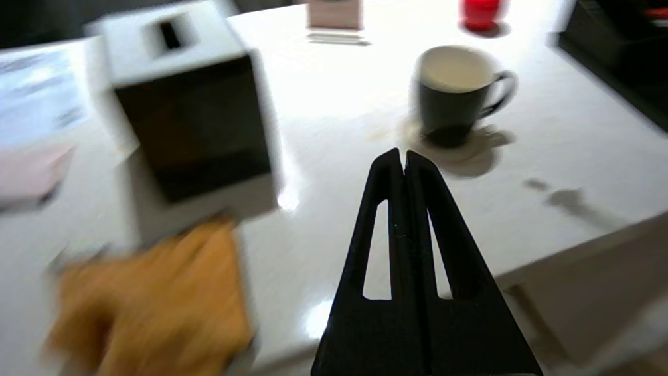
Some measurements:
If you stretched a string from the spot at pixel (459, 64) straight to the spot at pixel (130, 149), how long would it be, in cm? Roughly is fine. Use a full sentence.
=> From the spot at pixel (459, 64) to the spot at pixel (130, 149) it is 41 centimeters.
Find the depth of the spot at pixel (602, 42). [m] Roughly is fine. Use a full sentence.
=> The distance from the camera to the spot at pixel (602, 42) is 0.58 meters.
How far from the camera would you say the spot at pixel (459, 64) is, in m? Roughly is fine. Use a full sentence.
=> The distance from the camera to the spot at pixel (459, 64) is 0.51 meters.
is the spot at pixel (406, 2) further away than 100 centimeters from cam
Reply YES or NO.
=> NO
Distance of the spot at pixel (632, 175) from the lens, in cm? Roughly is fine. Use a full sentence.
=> The camera is separated from the spot at pixel (632, 175) by 48 centimeters.
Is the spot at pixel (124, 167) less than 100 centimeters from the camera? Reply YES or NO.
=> YES
